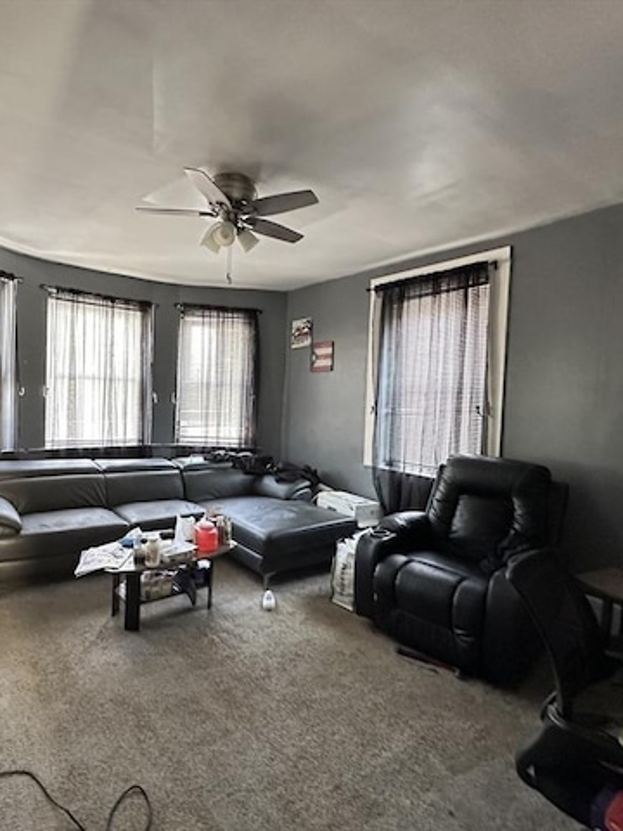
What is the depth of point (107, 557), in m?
2.91
